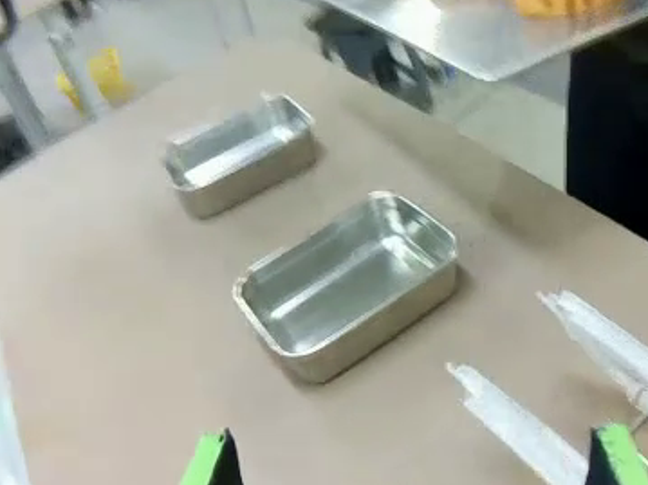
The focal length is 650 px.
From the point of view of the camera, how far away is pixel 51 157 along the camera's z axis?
1.03 metres

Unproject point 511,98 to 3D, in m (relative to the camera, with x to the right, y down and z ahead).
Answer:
(0.696, -0.541, 2.339)

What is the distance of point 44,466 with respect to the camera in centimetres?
56.5

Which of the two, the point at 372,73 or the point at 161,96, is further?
the point at 372,73

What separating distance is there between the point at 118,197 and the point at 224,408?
42.3 cm

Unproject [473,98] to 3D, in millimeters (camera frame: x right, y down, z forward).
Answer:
(566, -551, 2410)

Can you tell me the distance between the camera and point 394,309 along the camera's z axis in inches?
21.26

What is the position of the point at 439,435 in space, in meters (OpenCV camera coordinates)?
(0.087, 0.148, 0.481)

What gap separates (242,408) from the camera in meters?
0.55

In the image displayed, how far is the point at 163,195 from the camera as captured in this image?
33.04 inches

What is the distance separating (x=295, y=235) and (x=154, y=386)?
222mm

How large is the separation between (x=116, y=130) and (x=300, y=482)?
0.73 metres

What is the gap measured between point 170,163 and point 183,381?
334mm

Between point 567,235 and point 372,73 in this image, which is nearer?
point 567,235

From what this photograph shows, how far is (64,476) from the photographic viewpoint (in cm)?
55.0

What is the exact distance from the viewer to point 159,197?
843 mm

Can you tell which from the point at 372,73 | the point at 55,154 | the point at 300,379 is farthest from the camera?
the point at 372,73

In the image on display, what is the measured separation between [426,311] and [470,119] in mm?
1869

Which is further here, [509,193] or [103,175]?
[103,175]

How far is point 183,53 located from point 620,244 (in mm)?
3171

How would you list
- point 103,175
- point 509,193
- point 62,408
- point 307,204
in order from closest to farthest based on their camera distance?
point 62,408
point 509,193
point 307,204
point 103,175

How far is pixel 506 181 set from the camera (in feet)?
2.22

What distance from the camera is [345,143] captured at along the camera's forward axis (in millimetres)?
815
